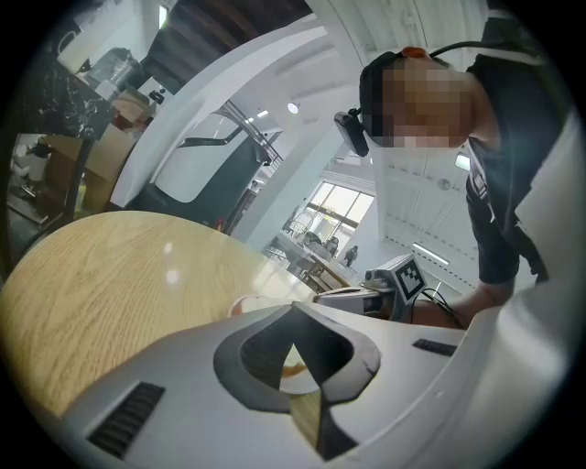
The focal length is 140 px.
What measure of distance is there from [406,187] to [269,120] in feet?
22.239

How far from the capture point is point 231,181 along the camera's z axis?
100.7 centimetres

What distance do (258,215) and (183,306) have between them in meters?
0.825

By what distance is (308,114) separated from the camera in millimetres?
4450

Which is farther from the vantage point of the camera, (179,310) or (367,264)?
(367,264)

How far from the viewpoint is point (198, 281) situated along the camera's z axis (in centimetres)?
16.1

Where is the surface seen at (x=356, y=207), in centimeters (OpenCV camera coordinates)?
(287.0, -129.8, 593.3)

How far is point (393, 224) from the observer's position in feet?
11.052

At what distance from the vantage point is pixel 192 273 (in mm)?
165

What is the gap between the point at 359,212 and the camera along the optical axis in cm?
579.5

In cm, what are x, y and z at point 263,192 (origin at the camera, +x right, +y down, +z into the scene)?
(-22.2, -31.6, 97.6)

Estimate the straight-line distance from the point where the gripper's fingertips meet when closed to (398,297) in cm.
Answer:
15.9

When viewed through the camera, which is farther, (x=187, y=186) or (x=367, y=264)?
(x=367, y=264)

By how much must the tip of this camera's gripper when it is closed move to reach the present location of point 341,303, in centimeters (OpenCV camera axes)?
(6.3, 4.8, 7.9)

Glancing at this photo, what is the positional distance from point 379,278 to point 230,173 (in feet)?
3.747

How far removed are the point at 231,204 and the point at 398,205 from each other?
346.3 cm

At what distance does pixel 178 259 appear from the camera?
0.162m

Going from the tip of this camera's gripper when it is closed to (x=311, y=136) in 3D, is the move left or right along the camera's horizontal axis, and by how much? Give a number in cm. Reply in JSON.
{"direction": "right", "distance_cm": 13.3}

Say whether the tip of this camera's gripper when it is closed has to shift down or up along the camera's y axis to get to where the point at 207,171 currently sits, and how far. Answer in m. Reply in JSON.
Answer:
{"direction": "up", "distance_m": 0.519}

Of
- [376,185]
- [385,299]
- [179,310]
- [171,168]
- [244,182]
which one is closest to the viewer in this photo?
[179,310]

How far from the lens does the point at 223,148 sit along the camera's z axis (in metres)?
0.862

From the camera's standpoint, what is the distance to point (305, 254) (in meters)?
0.878

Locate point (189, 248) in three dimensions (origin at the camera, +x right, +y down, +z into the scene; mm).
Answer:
(-178, 22, 206)

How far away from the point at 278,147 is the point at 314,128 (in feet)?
21.687

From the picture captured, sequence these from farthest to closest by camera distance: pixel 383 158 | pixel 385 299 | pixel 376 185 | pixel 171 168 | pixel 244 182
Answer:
pixel 376 185
pixel 383 158
pixel 244 182
pixel 171 168
pixel 385 299
